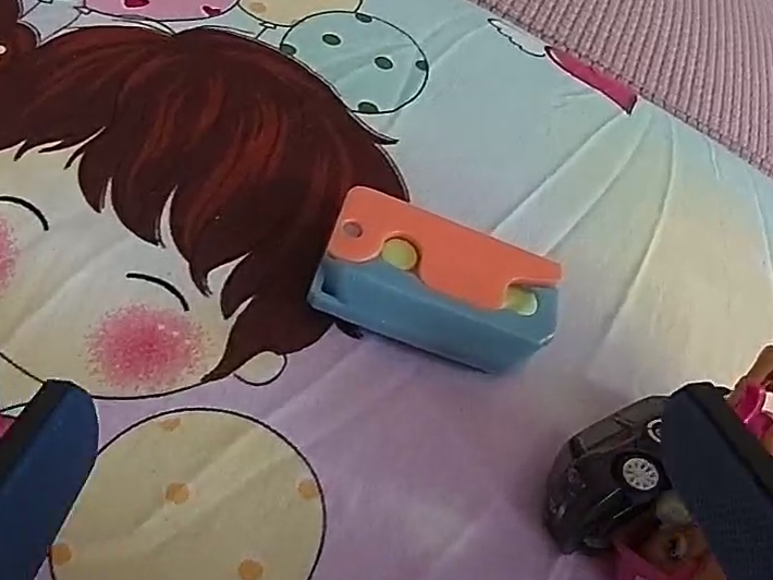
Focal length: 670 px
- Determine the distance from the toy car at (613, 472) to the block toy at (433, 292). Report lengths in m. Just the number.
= 0.067
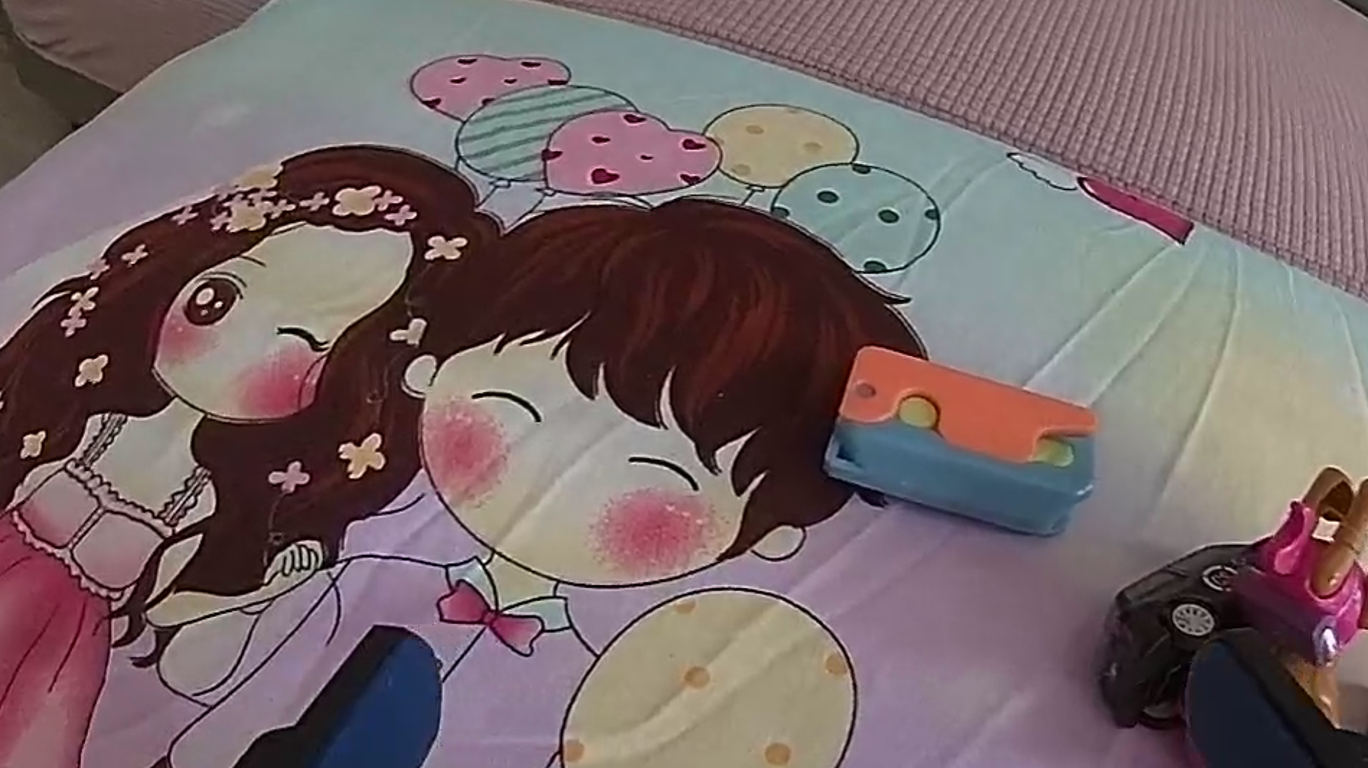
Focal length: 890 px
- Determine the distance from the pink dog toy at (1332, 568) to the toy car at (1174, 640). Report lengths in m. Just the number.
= 0.039
